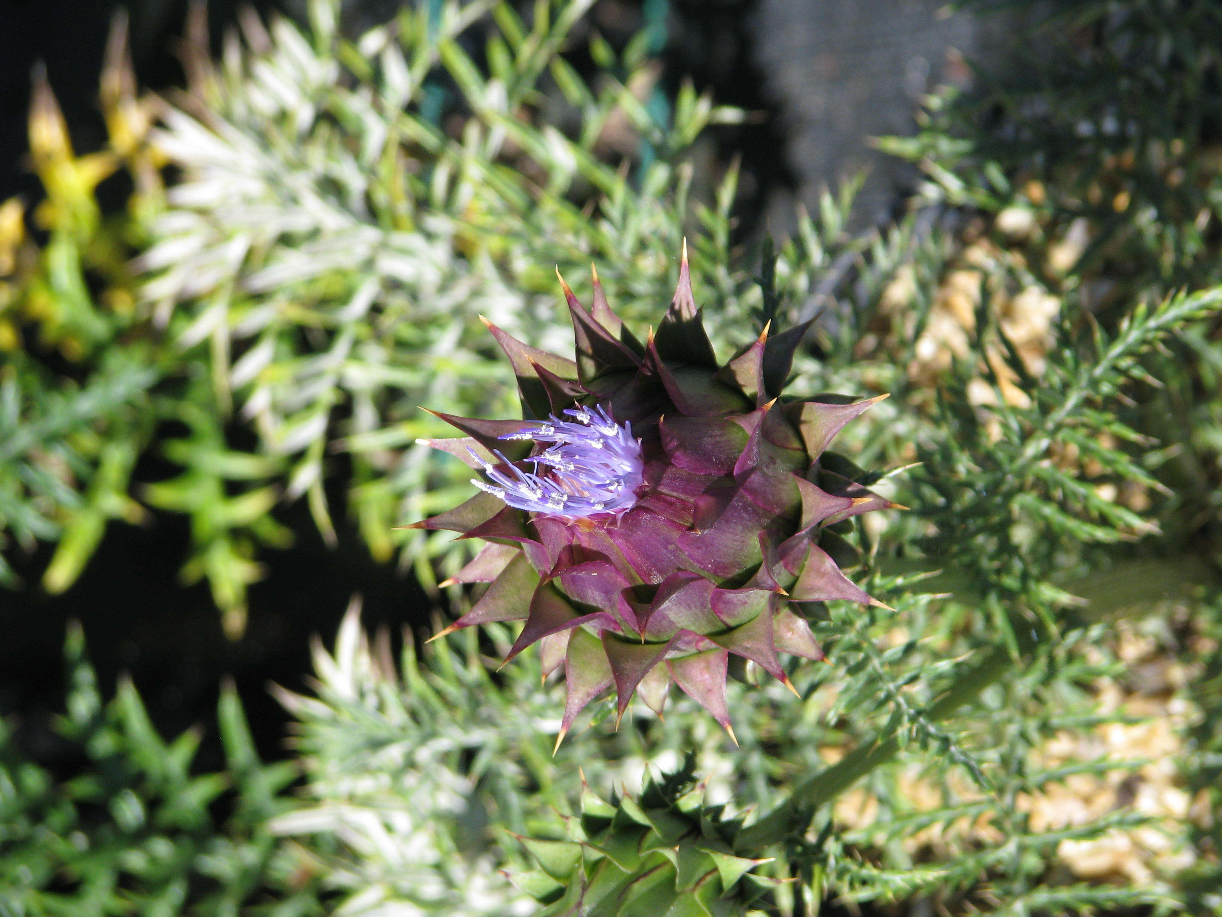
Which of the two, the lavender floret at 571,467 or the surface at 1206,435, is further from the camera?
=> The surface at 1206,435
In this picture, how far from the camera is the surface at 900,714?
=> About 21.0 cm
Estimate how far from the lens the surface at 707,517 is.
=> About 19.6 cm
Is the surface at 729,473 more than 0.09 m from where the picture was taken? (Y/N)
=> Y
